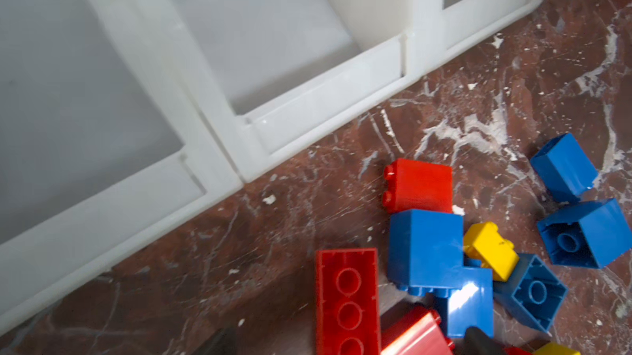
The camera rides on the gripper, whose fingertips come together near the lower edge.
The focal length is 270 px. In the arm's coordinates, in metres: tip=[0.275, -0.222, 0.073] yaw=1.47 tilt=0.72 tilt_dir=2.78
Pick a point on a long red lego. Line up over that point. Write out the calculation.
Long red lego: at (348, 320)
Where the gripper would land: (326, 316)
Error right in the image ≈ 0.011 m
Error up in the image ≈ -0.003 m
Image right, in the arm's axes = (cos(yaw), sin(yaw)) = (cos(1.47), sin(1.47)) = (0.101, 0.995)
Image up, in the arm's axes = (-sin(yaw), cos(yaw)) = (-0.995, 0.101)
Move = error right × image right + error up × image up = 0.011 × (0.101, 0.995) + (-0.003) × (-0.995, 0.101) = (0.004, 0.011) m
Target = tip + move = (0.275, -0.222) + (0.004, 0.011) = (0.279, -0.211) m
Distance to move = √(0.004² + 0.011²) = 0.012 m
Already lined up (within 0.02 m)? 0.012 < 0.02, so yes
